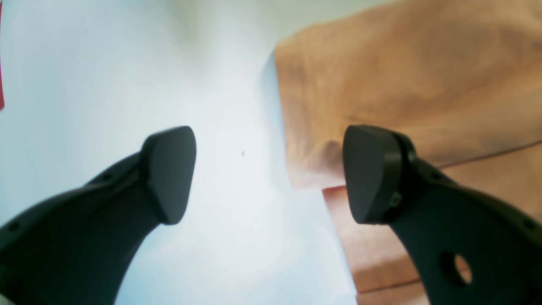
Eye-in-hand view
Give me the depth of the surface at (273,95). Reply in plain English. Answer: I'd estimate 0.151 m.
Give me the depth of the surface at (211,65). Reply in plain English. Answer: I'd estimate 0.163 m.
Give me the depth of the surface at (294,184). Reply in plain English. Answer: I'd estimate 0.147 m.
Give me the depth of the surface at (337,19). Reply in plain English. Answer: I'd estimate 0.137 m.
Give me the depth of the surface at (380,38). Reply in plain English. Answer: I'd estimate 0.129 m.
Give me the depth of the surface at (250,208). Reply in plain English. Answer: I'd estimate 0.159 m.
